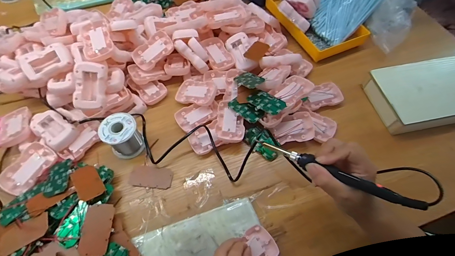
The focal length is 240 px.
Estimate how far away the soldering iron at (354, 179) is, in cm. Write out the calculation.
Edges: (263, 145), (428, 207)
Real span parallel to the image plane ≈ 22.5 cm
Span in the image = √((428 − 263)² + (207 − 145)²) = 176 px
Depth = focal length × real span ÷ span in the image = 240 × 22.5 ÷ 176 = 30.7 cm
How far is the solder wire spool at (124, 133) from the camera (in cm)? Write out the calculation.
Edges: (111, 114), (131, 158)
Real span parallel to the image plane ≈ 8.9 cm
Span in the image = √((131 − 111)² + (158 − 114)²) = 48 px
Depth = focal length × real span ÷ span in the image = 240 × 8.9 ÷ 48 = 44.5 cm
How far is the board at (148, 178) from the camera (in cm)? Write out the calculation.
Edges: (129, 174), (172, 179)
Real span parallel to the image plane ≈ 7.8 cm
Span in the image = √((172 − 129)² + (179 − 174)²) = 43 px
Depth = focal length × real span ÷ span in the image = 240 × 7.8 ÷ 43 = 43.5 cm
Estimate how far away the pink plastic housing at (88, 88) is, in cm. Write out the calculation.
Edges: (90, 61), (90, 109)
Real span parallel to the image plane ≈ 8.7 cm
Span in the image = 109 − 61 = 48 px
Depth = focal length × real span ÷ span in the image = 240 × 8.7 ÷ 48 = 43.5 cm
